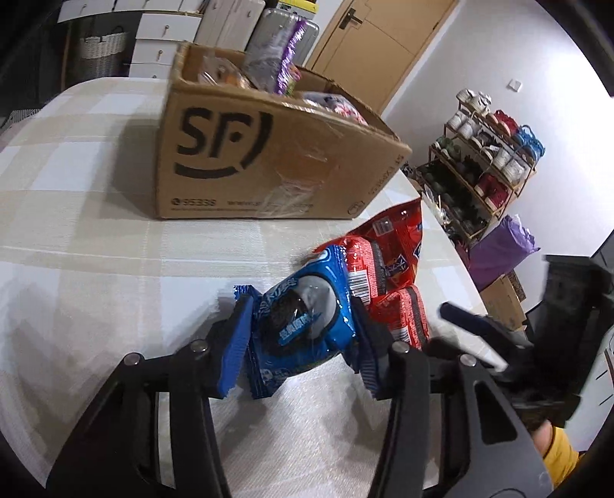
For my depth test, please say which of the surface at <415, 123> and the surface at <210, 267> is the farther object.
The surface at <415, 123> is farther.
what depth is the glossy blue cookie packet at
Don't guess: give 'skip' if it isn't shown.
Depth: 0.091 m.
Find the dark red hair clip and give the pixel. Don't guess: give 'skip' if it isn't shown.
skip
What distance is the surface at <213, 93> from the camera at?
I'd say 0.091 m.
